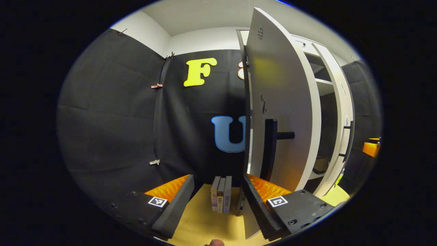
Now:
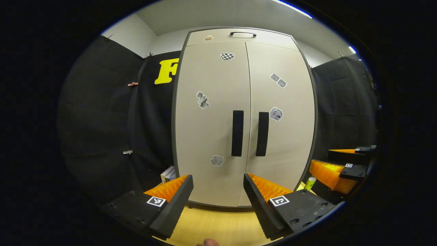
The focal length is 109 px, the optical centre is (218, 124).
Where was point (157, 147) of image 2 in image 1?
[190, 155]
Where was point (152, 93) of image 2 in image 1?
[181, 96]
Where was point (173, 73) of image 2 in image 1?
[205, 74]
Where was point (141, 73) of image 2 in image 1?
[165, 74]
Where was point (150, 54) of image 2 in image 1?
[172, 53]
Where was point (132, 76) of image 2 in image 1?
[155, 77]
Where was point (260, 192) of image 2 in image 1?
on the gripper
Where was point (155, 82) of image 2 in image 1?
[185, 84]
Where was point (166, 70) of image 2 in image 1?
[195, 71]
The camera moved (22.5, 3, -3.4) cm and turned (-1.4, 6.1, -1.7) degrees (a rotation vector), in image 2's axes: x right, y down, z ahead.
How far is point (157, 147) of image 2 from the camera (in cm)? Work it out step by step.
In image 1: (190, 155)
Lens distortion: too large to triangulate
Estimated depth ≈ 88.1 cm
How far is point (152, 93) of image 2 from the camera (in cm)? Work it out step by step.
In image 1: (181, 96)
Lens distortion: too large to triangulate
Estimated depth ≈ 84.3 cm
